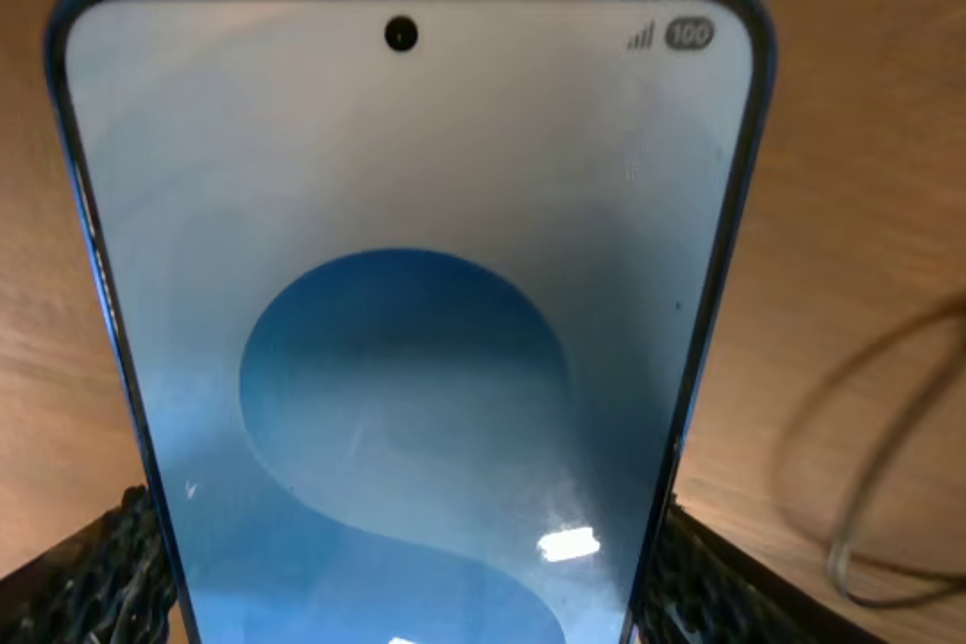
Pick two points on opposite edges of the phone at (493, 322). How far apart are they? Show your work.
True size ≈ 7.8 cm
Edge pixels: (108, 322), (712, 322)
Apparent size = 712 − 108 = 604 px
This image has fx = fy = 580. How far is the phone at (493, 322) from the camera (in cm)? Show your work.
Depth = focal length × true size / apparent size = 580 × 7.8 / 604 = 7.5 cm
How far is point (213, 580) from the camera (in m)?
0.09
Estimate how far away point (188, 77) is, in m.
0.06
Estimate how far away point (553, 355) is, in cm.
7.6
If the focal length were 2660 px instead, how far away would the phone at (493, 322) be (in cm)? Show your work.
Depth = focal length × true size / apparent size = 2660 × 7.8 / 604 = 34.4 cm
